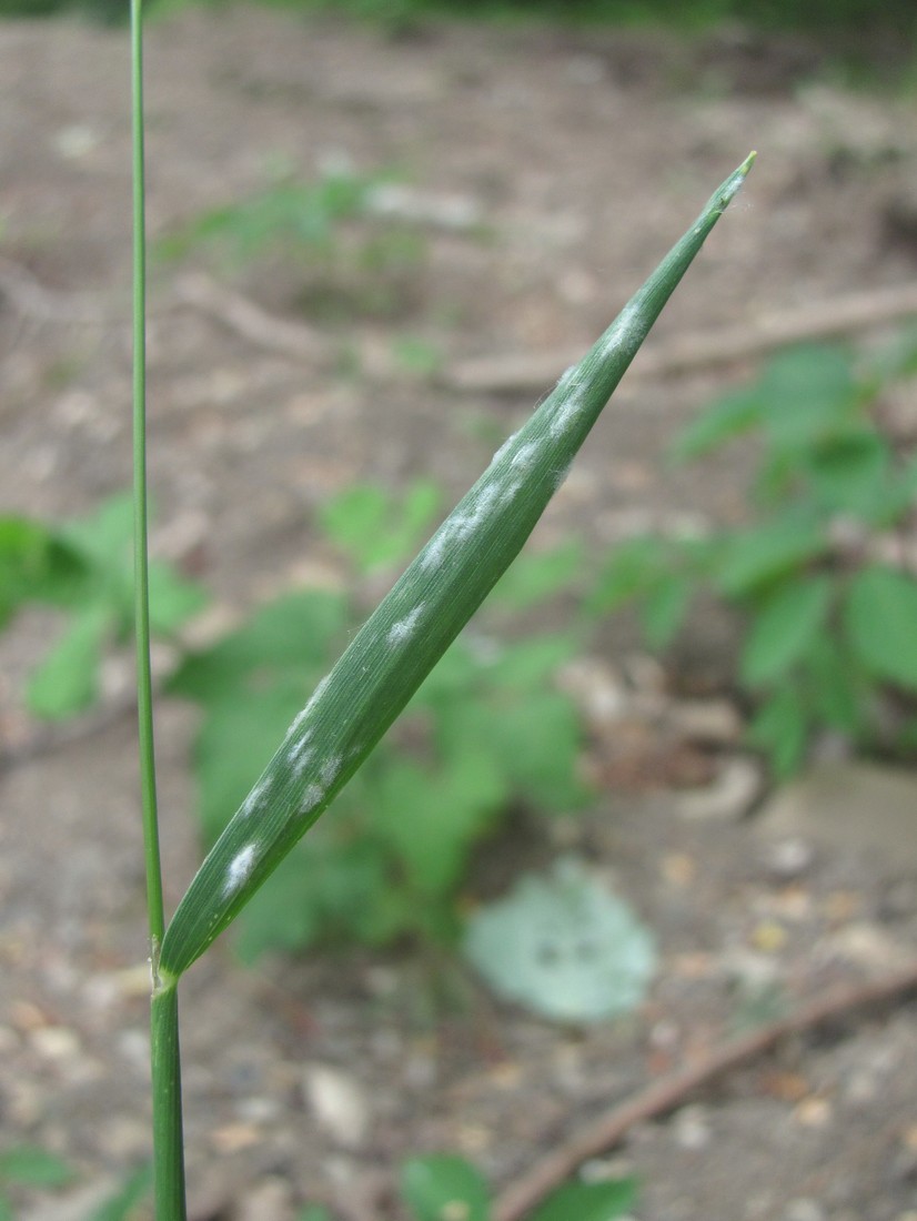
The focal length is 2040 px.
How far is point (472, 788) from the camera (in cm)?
46.6
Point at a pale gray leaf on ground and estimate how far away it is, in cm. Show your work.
Location: (564, 948)
Edge pixels: (469, 920), (652, 972)
Span in the image = √((652 − 469)² + (972 − 920)²) = 190 px
True span ≈ 4.7 cm
Depth = focal length × true span ÷ span in the image = 2040 × 4.7 ÷ 190 = 50.5 cm
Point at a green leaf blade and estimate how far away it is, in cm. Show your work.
Location: (416, 615)
Edge pixels: (160, 969), (746, 163)
Span in the image = √((746 − 160)² + (969 − 163)²) = 997 px
True span ≈ 12.6 cm
Depth = focal length × true span ÷ span in the image = 2040 × 12.6 ÷ 997 = 25.8 cm
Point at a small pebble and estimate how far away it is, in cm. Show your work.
Location: (338, 1103)
Edge pixels: (313, 1063), (362, 1143)
Span in the image = √((362 − 313)² + (1143 − 1063)²) = 94 px
True span ≈ 2.1 cm
Depth = focal length × true span ÷ span in the image = 2040 × 2.1 ÷ 94 = 45.6 cm
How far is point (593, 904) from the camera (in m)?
0.515
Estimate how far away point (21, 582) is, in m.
0.451
